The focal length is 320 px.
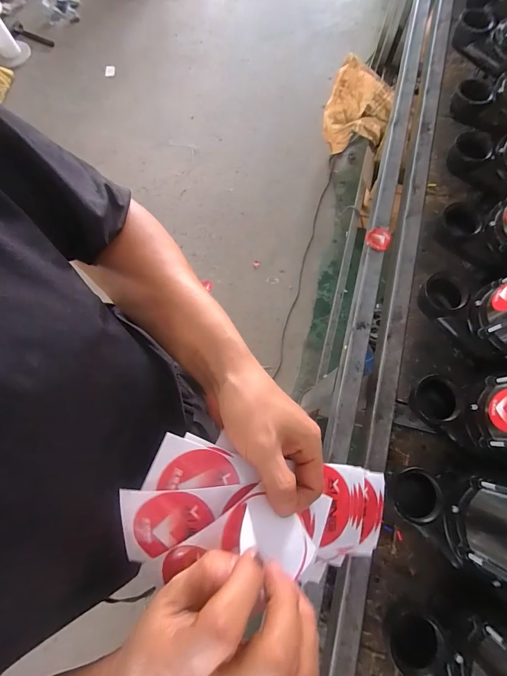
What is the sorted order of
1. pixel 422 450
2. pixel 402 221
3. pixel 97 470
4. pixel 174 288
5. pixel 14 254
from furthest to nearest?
pixel 402 221 → pixel 422 450 → pixel 174 288 → pixel 97 470 → pixel 14 254

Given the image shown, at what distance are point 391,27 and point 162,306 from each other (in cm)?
215.4

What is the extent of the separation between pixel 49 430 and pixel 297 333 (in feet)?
4.211

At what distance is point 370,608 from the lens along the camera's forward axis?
507mm

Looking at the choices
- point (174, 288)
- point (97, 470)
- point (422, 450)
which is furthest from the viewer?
point (422, 450)

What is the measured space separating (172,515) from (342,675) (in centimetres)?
47.3

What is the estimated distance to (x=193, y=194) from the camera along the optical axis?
1.825 meters

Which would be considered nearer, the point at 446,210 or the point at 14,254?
the point at 14,254

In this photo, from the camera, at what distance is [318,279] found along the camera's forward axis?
5.164 feet

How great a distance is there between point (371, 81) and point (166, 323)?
1854 millimetres

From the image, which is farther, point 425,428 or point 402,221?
point 402,221

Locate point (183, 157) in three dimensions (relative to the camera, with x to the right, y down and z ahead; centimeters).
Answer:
(-39.4, -101.9, 181.1)

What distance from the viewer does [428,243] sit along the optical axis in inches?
26.52

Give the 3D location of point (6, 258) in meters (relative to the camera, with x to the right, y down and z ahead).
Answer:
(-0.142, -0.046, 0.184)

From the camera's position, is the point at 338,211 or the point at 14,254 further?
the point at 338,211

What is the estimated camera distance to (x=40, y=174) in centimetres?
22.8

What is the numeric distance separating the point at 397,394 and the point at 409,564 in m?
0.271

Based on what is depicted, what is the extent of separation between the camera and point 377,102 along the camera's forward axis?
156.8 cm

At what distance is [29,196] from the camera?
24.3 cm

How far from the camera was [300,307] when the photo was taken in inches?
59.45

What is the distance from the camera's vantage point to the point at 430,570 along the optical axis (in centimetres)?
50.0

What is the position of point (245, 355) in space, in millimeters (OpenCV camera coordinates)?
(-7, 15, 282)

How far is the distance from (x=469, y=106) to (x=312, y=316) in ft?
3.042
